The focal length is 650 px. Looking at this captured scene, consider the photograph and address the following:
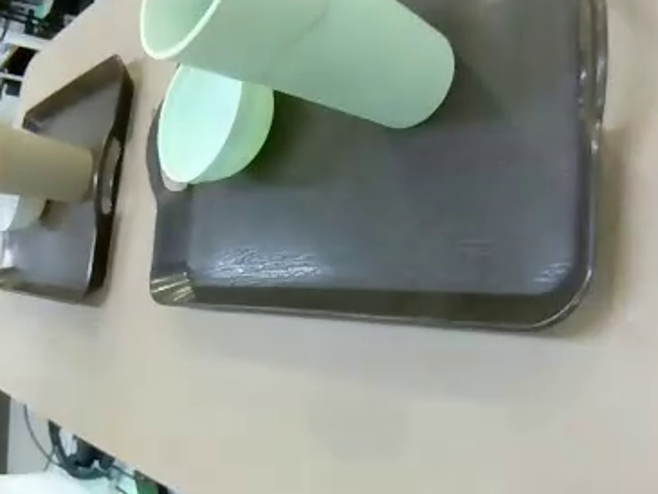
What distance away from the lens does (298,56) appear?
0.978 ft

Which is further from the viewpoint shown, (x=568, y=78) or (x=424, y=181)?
(x=424, y=181)

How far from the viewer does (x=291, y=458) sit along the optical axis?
422 millimetres

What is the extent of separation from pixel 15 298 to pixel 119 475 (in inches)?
12.38

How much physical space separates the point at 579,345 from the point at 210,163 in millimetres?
272

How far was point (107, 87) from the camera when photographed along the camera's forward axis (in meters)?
0.749

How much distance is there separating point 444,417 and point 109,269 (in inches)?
17.90

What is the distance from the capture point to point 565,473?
28.2cm

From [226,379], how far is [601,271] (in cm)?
30.1

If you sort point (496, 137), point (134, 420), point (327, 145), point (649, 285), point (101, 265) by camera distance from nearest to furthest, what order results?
point (649, 285) < point (496, 137) < point (327, 145) < point (134, 420) < point (101, 265)

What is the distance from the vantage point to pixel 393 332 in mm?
374

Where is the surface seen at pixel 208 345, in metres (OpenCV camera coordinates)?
(-0.097, 0.078, 0.514)

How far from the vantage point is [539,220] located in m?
0.312

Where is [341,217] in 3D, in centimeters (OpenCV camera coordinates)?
(0.8, -1.9, 41.3)

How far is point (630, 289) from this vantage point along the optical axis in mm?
277

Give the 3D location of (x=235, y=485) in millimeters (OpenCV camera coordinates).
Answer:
(-70, 177, 460)

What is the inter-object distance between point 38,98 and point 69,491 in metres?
0.639

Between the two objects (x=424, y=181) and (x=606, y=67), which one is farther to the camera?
(x=424, y=181)

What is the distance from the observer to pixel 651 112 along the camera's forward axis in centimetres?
28.1

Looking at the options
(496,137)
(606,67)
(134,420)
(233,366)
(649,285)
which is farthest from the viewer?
(134,420)

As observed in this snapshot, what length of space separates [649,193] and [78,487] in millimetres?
941

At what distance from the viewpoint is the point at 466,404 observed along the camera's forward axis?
0.330 m

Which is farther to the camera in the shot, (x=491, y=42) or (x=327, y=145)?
(x=327, y=145)
